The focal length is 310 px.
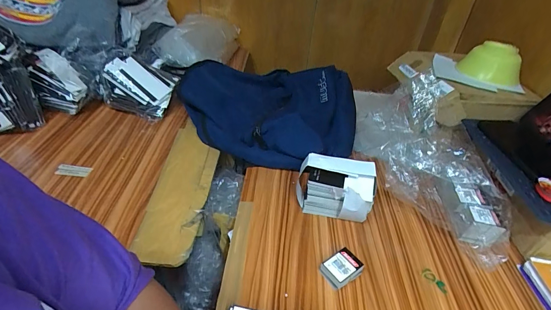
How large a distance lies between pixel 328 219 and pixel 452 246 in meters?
0.209

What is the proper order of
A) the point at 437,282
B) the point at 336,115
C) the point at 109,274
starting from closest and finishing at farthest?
the point at 109,274 → the point at 437,282 → the point at 336,115

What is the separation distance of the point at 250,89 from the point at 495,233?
57.4cm

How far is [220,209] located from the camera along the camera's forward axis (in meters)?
0.580

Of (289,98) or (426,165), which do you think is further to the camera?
(289,98)

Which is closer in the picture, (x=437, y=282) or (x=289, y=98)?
(x=437, y=282)

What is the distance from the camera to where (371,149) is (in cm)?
66.1

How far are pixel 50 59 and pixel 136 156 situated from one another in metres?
0.350

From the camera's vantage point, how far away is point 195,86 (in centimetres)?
77.8

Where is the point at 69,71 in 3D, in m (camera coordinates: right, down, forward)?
(-0.488, -0.197, 0.726)

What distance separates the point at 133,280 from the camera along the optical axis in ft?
1.024

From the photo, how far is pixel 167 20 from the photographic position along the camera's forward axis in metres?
1.047

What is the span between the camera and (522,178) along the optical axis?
503mm

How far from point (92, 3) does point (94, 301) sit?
74.1 centimetres

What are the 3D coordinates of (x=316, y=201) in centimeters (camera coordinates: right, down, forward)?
(7.0, 7.9, 52.7)

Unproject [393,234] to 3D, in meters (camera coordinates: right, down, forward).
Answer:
(0.206, 0.137, 0.533)

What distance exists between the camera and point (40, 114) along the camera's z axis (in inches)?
26.78

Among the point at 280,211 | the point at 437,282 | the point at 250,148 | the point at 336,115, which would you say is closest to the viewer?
the point at 437,282

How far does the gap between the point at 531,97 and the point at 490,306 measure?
46.9 cm

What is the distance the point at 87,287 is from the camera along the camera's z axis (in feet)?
0.837

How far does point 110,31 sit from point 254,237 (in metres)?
0.622

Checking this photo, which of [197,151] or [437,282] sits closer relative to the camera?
[437,282]

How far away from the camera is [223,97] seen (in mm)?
714
